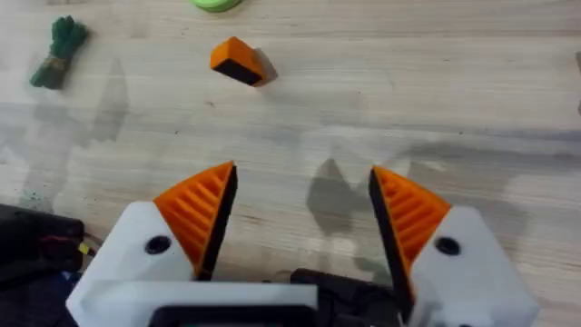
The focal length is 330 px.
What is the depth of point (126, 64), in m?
0.420
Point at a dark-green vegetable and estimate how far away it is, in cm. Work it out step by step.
Pixel: (55, 53)
Endpoints: (47, 88), (74, 20)
Apparent size = √((74 - 47)² + (88 - 20)²) = 73 px
Physical size ≈ 9.8 cm
Depth = focal length × physical size / apparent size = 330 × 9.8 / 73 = 44.3 cm
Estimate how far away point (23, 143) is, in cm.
47.9
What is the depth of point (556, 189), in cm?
28.6
